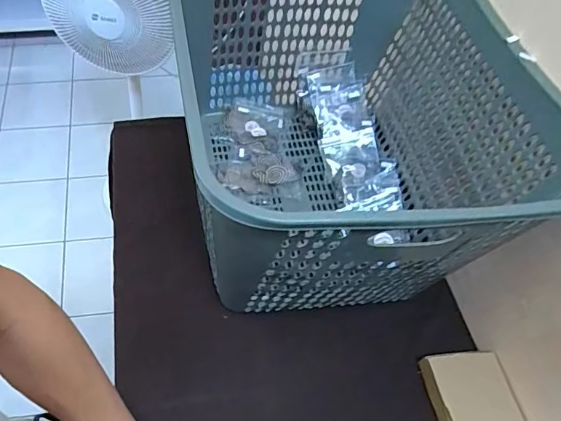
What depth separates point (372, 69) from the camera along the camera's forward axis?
0.950 m

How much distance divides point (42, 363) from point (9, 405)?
0.048 meters

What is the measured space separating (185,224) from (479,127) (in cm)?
46.1

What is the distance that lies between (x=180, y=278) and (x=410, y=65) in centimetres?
53.5

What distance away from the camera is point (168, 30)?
107.7 cm

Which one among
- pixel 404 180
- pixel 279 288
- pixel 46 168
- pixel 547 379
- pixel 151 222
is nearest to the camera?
pixel 279 288

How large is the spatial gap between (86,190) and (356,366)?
1.484 m

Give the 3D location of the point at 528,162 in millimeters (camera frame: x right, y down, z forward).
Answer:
(293, -55, 621)

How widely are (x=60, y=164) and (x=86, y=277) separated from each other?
22.76 inches

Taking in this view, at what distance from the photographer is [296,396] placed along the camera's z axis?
2.076 feet

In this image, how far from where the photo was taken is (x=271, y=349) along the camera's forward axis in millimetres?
666

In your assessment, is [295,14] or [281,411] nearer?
[281,411]

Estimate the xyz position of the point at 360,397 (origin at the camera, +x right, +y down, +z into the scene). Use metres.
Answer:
(0.108, 0.265, 0.651)

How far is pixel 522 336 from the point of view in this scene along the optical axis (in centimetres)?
68.1

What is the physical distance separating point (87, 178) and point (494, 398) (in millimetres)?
1631

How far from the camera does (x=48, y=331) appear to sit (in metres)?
0.359

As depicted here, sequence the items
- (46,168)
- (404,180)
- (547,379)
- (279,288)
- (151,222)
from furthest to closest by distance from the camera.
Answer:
(46,168) → (404,180) → (151,222) → (547,379) → (279,288)

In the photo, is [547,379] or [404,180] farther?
[404,180]

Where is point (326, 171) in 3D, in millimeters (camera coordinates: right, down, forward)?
(79, -71, 889)

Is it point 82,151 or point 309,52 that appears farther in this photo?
point 82,151

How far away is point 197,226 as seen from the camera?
0.769 metres

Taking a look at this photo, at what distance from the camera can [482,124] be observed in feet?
2.280

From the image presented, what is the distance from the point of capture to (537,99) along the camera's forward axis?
2.005 ft
